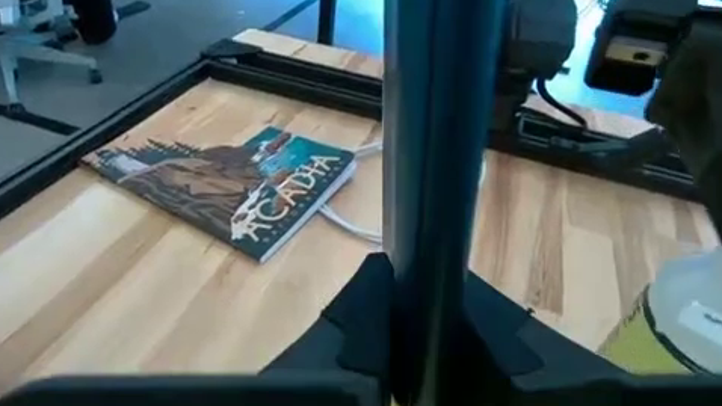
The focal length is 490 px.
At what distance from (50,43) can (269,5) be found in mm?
1436

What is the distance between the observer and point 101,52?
8.500 feet

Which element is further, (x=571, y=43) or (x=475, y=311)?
(x=571, y=43)

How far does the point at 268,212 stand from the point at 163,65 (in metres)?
2.416

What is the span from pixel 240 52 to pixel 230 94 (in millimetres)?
95

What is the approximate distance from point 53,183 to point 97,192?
0.139ft

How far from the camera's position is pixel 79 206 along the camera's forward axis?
42.0 centimetres

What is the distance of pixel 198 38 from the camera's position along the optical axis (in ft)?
9.303

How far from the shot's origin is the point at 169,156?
47.6cm

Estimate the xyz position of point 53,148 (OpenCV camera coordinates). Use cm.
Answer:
(-28.2, -5.0, 45.0)

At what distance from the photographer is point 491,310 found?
77mm

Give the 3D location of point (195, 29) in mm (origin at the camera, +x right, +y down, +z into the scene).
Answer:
(-991, -1044, 2934)

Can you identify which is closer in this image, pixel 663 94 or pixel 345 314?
pixel 345 314

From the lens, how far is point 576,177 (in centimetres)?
53.3

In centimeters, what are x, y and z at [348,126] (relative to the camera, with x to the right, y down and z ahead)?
(-1.4, -8.8, 56.1)

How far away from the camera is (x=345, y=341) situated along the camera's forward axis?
0.221ft

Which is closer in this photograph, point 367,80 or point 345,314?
point 345,314

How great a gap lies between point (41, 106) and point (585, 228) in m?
2.348

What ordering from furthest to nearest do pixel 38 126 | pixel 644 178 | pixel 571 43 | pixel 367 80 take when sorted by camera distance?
pixel 38 126, pixel 367 80, pixel 644 178, pixel 571 43

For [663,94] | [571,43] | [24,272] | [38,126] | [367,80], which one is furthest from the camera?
[38,126]

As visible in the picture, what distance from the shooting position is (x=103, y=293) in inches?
13.86

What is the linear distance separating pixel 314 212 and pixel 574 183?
0.934ft

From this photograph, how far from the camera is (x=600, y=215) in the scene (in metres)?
0.482
